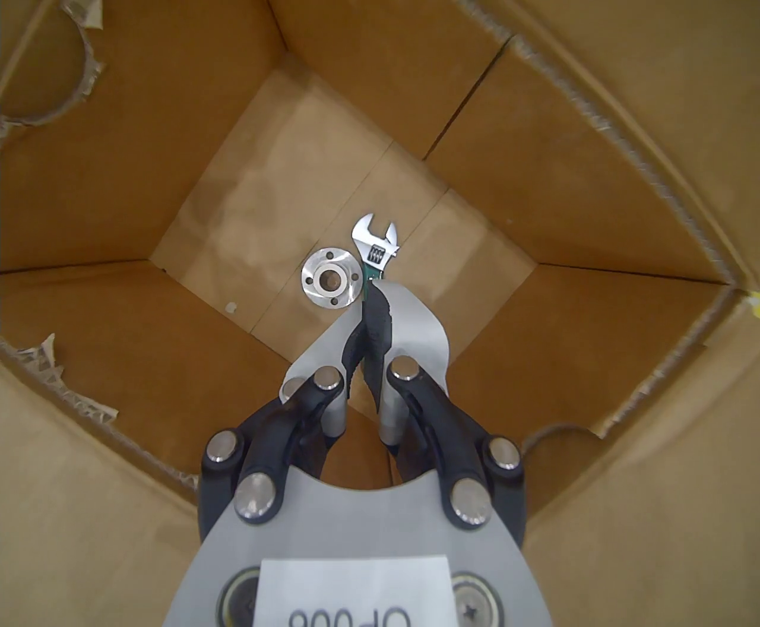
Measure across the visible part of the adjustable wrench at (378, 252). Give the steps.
True span ≈ 3.4 cm
Endpoints: (360, 256), (398, 249)
Apparent span = √((398 - 360)² + (256 - 249)²) = 39 px
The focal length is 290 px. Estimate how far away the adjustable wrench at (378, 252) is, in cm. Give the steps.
Distance from the camera = focal length · true span / apparent span = 290 · 3.4 / 39 = 25.3 cm
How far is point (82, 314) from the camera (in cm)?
16.4
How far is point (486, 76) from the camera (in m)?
0.12
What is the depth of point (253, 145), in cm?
24.4
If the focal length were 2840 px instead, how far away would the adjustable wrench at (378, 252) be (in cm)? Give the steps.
Distance from the camera = focal length · true span / apparent span = 2840 · 3.4 / 39 = 247.6 cm
